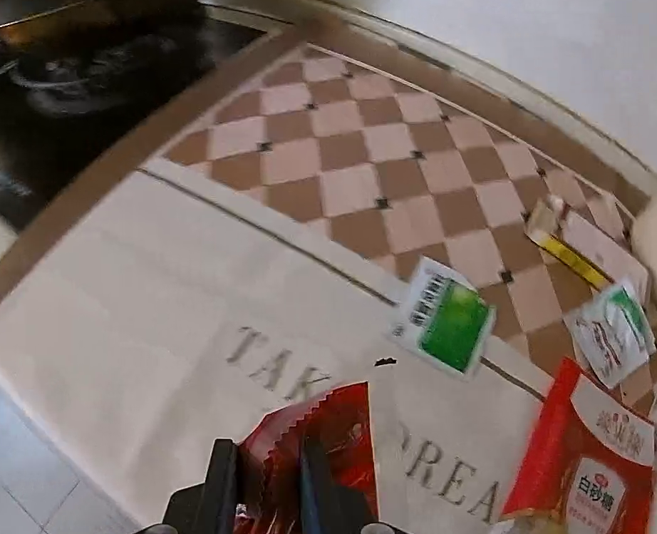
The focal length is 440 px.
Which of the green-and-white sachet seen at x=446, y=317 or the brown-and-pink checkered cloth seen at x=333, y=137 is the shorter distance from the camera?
The green-and-white sachet is closer to the camera.
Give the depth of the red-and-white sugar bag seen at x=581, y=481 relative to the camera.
That's 26.7 centimetres.
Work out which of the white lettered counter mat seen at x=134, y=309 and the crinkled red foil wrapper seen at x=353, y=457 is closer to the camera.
I'd say the crinkled red foil wrapper.
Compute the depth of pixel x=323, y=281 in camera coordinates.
33.2 centimetres, roughly.
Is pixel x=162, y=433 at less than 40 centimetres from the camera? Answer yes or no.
Yes
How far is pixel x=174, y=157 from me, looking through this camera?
Somewhere near 38.7 centimetres.
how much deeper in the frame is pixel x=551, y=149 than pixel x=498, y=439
20.2 centimetres.
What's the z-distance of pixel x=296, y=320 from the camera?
Around 31.1 centimetres.
